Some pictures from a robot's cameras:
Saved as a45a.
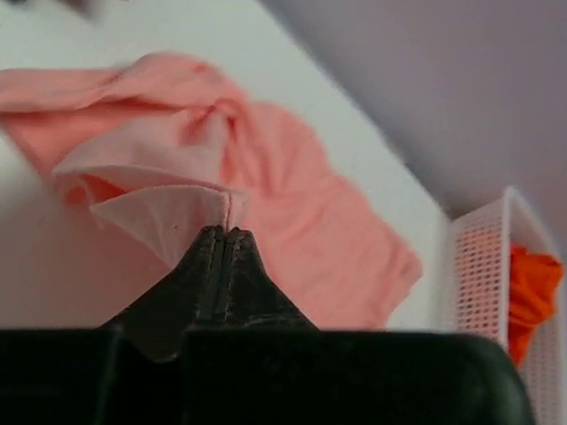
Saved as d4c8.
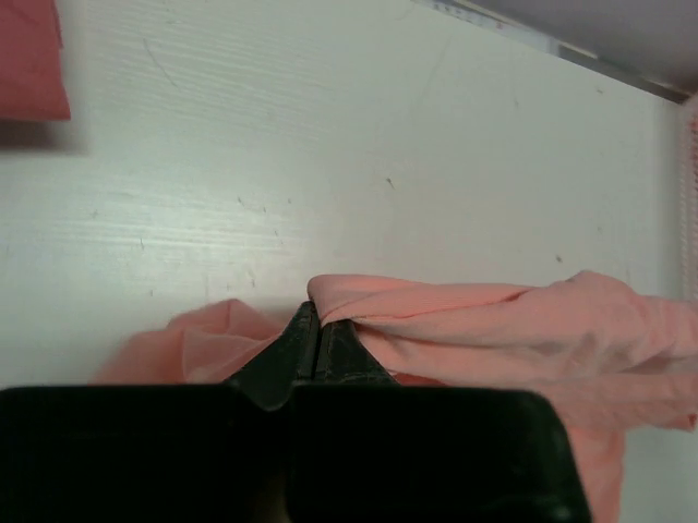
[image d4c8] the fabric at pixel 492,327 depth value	6 inches
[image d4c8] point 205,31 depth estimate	12 inches
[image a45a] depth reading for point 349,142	28 inches
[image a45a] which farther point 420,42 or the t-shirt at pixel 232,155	Point 420,42
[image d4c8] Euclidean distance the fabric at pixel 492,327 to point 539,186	12 inches
